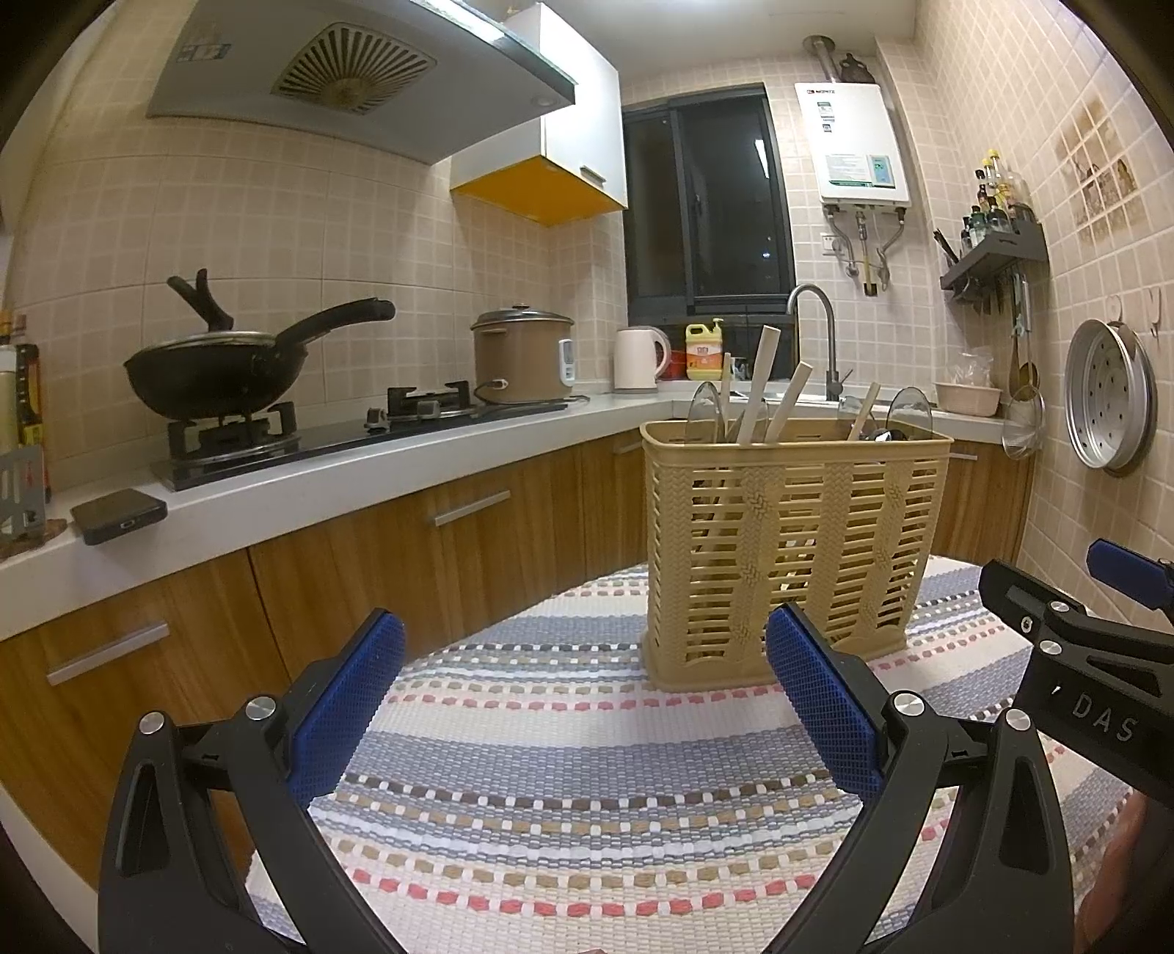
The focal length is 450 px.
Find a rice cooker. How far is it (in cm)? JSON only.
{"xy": [522, 357], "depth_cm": 121.5}
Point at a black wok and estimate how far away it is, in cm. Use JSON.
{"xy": [213, 371], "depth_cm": 41.9}
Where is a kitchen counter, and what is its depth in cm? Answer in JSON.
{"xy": [309, 507], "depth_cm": 38.6}
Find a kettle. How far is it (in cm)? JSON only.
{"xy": [639, 358], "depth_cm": 190.7}
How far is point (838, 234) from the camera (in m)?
1.429
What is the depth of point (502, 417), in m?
0.754
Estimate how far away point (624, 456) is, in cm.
98.8
